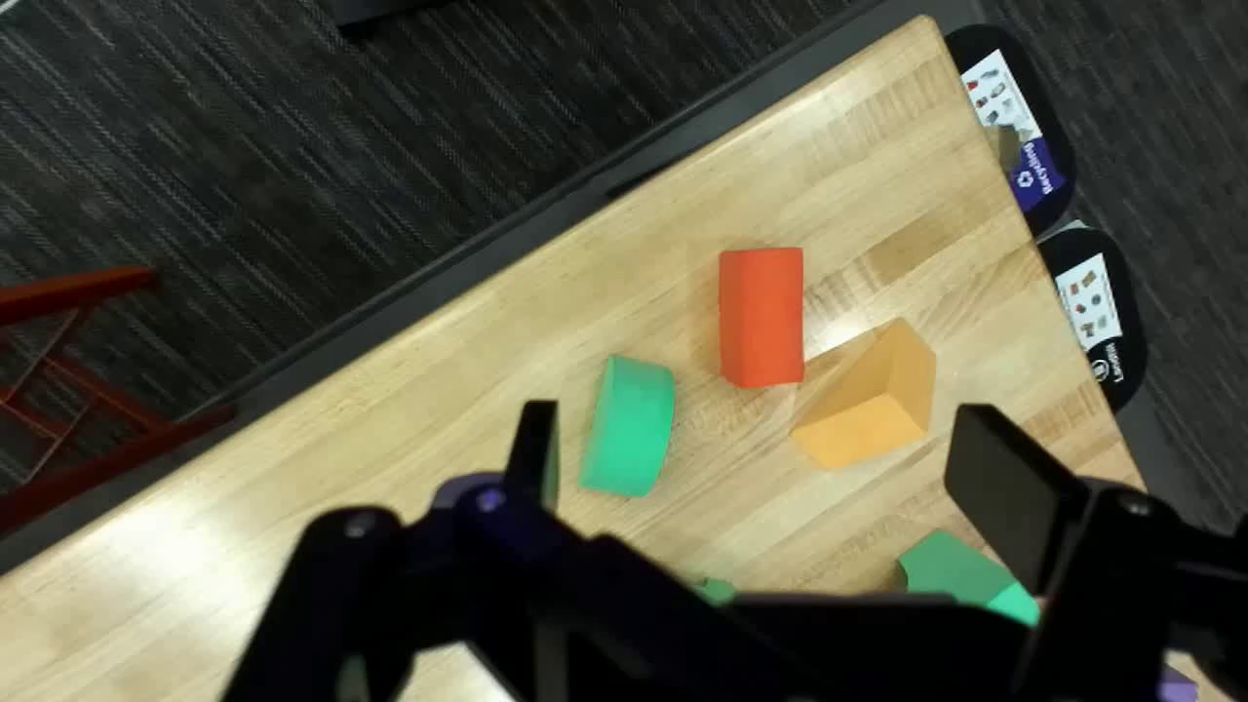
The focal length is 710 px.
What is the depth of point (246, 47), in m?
1.209
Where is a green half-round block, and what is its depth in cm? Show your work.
Location: (635, 412)
Edge pixels: (616, 493), (646, 363)
Size in the image = sqrt((646 - 616)^2 + (493 - 363)^2) = 133 px
Actual size ≈ 7.4 cm
Depth = focal length * actual size / size in the image = 710 * 7.4 / 133 = 39.5 cm
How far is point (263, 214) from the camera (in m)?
1.251
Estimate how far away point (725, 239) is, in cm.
41.7
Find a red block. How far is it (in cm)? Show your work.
Location: (760, 271)
Edge pixels: (761, 249), (762, 386)
Size in the image = sqrt((762 - 761)^2 + (386 - 249)^2) = 137 px
Actual size ≈ 7.5 cm
Depth = focal length * actual size / size in the image = 710 * 7.5 / 137 = 38.9 cm
